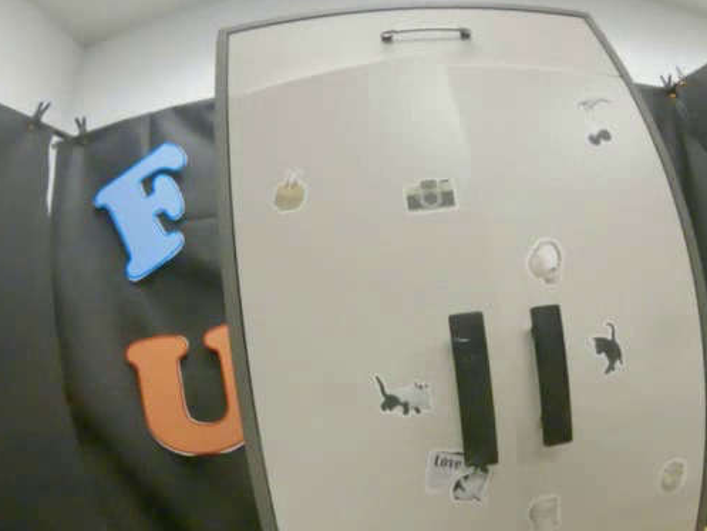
Measured from the camera, is the surface at (158,153) farther than the pale cabinet at (443,308)?

Yep.

depth from camera for the surface at (676,66)
Use cm.

99.8

What's the z-distance of the surface at (428,100) from the camera, in cm?

46.7

Is it the surface at (103,258) or the surface at (578,281) that's closer to the camera?

surface at (578,281)

Estimate depth: the surface at (635,137). Use cm.

43.5

